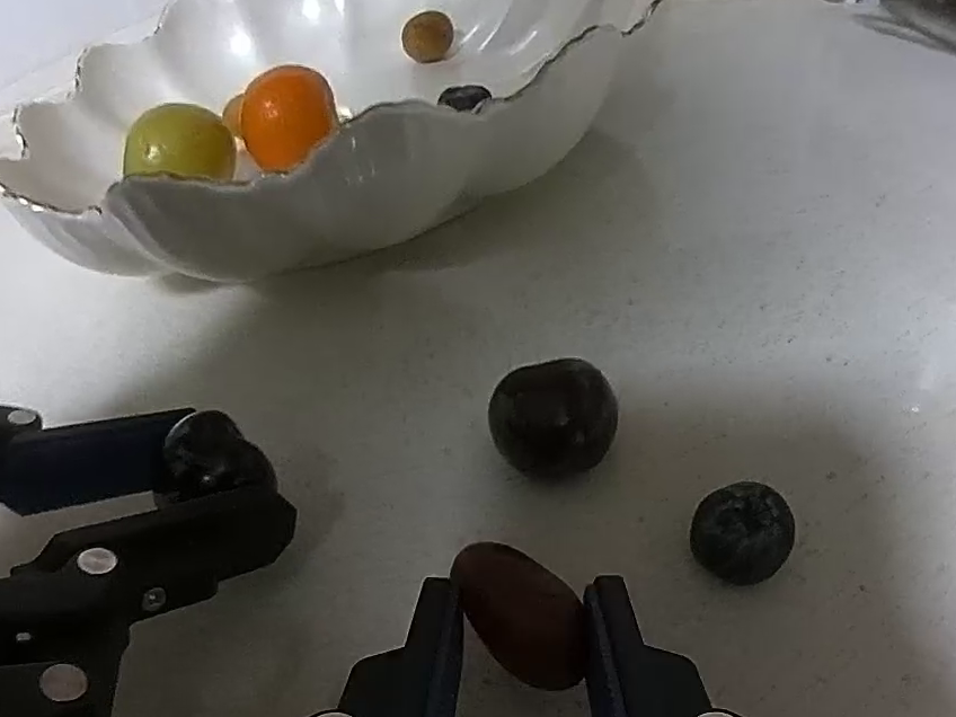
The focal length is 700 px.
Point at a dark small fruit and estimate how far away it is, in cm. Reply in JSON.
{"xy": [745, 528], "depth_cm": 13.3}
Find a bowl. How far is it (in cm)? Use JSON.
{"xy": [545, 14], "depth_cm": 28.6}
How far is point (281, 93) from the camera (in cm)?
23.1
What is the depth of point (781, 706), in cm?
12.0
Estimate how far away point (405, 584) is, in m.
0.148
